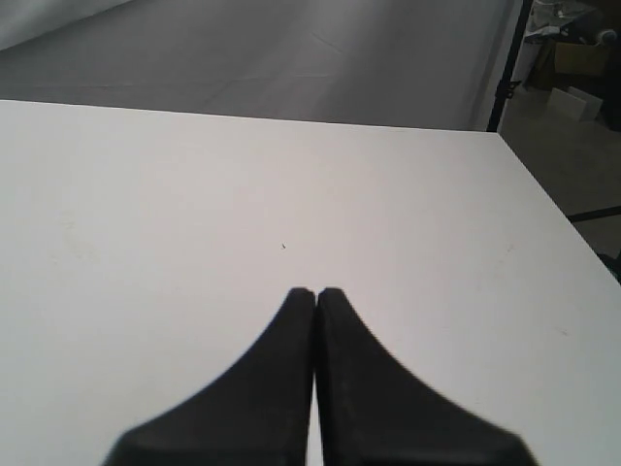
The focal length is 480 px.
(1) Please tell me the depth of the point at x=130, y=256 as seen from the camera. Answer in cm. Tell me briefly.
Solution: The point at x=130, y=256 lies at roughly 40.7 centimetres from the camera.
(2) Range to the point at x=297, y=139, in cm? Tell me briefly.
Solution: The camera sees the point at x=297, y=139 at a depth of 63.6 centimetres.
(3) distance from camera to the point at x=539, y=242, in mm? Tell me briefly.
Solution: In this image, the depth of the point at x=539, y=242 is roughly 479 millimetres.
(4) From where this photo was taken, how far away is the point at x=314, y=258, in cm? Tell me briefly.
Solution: From where the picture was taken, the point at x=314, y=258 is about 42.6 centimetres away.
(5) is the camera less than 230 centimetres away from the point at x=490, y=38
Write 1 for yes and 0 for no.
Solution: 1
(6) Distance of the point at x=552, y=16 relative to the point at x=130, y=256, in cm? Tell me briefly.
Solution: distance from the point at x=130, y=256 to the point at x=552, y=16 is roughly 421.5 centimetres
